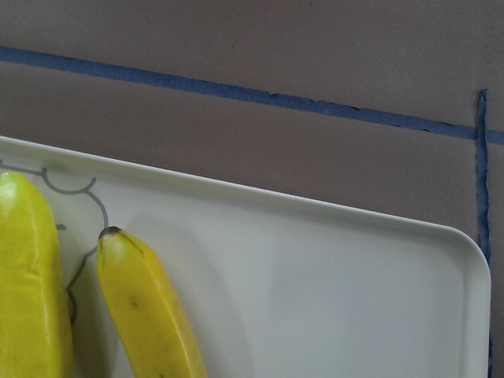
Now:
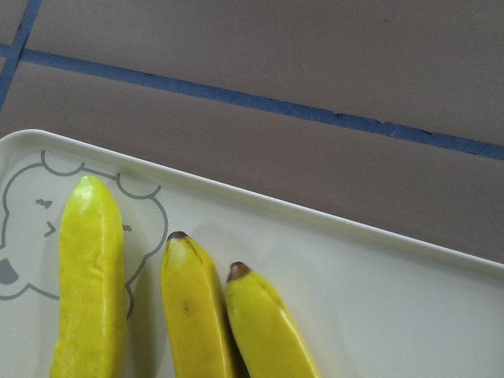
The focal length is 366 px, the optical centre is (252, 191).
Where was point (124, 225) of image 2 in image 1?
[57, 224]
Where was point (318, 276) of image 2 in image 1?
[269, 254]
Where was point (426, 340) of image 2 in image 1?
[372, 301]
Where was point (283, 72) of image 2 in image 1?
[216, 53]
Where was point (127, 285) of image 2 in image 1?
[68, 288]
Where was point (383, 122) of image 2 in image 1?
[316, 100]
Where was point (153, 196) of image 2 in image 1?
[87, 190]
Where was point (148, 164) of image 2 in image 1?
[79, 155]
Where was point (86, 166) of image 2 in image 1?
[4, 163]
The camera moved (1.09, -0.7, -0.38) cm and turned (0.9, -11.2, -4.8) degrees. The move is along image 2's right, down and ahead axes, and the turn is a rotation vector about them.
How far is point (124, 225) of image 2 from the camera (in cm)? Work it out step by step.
In image 1: (57, 224)
Lens distortion: small
Corrected for the turn = (57, 224) rotated by (-0.9, 11.2, 4.8) degrees = (139, 215)
Parallax in x = 139 − 124 = 15 px
Pixels from centre = 139 − 252 = -113 px
Depth = (focal length × move right − pixels from centre × move ahead) / parallax = (366 × 1.09 − (-113) × (-0.38)) / 15 = (398.94 − 42.94) / 15 = 356 / 15 = 23.7 cm
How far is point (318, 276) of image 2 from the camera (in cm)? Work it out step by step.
In image 1: (269, 254)
Lens distortion: small
Corrected for the turn = (269, 254) rotated by (-0.9, 11.2, 4.8) degrees = (337, 266)
Parallax in x = 337 − 318 = 19 px
Pixels from centre = 337 − 252 = 85 px
Depth = (focal length × move right − pixels from centre × move ahead) / parallax = (366 × 1.09 − 85 × (-0.38)) / 19 = (398.94 − (-32.3)) / 19 = 431.24 / 19 = 22.7 cm
